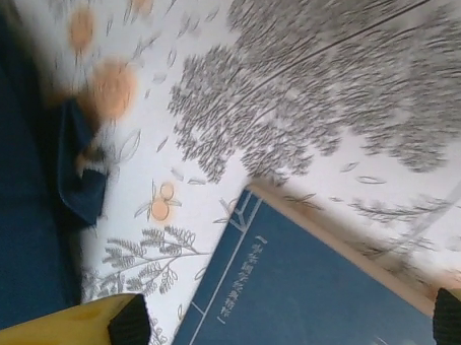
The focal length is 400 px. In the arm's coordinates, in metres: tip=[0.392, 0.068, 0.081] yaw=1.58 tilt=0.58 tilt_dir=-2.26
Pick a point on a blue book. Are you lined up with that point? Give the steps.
Blue book: at (293, 321)
Going straight down, the gripper lands at: (368, 235)
Gap right in the image ≈ -0.028 m
Gap up in the image ≈ -0.037 m
Image right, in the arm's axes = (cos(yaw), sin(yaw)) = (cos(1.58), sin(1.58)) = (-0.009, 1.000)
Image up, in the arm's axes = (-sin(yaw), cos(yaw)) = (-1.000, -0.009)
Move = gap right · image right + gap up · image up = -0.028 · (-0.009, 1.000) + (-0.037) · (-1.000, -0.009) = (0.037, -0.028) m
New position = tip + move = (0.392, 0.068) + (0.037, -0.028) = (0.429, 0.040) m
Length of the move = √(0.037² + (-0.028)²) = 0.046 m
Lined up (within 0.02 m)? 0.046 ≥ 0.02, so no
